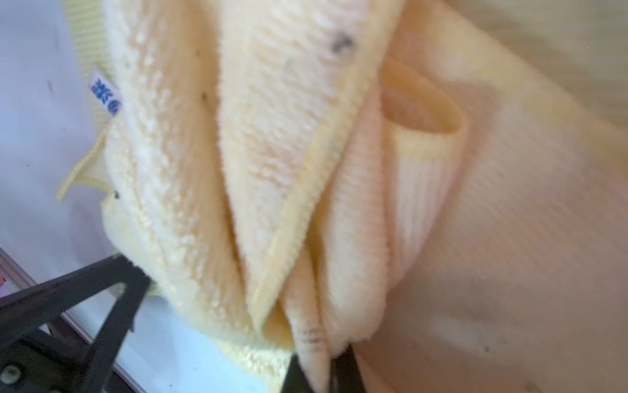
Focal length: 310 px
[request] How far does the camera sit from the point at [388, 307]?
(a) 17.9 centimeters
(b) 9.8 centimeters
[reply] (b)
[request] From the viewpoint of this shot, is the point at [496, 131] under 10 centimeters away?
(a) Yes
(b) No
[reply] (a)
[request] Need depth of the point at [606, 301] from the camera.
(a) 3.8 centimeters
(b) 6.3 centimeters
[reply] (b)
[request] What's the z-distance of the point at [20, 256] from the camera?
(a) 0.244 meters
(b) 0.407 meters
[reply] (b)
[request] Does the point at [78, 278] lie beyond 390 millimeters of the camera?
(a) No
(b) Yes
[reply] (a)
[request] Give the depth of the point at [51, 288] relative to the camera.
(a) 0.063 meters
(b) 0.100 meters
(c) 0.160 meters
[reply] (c)
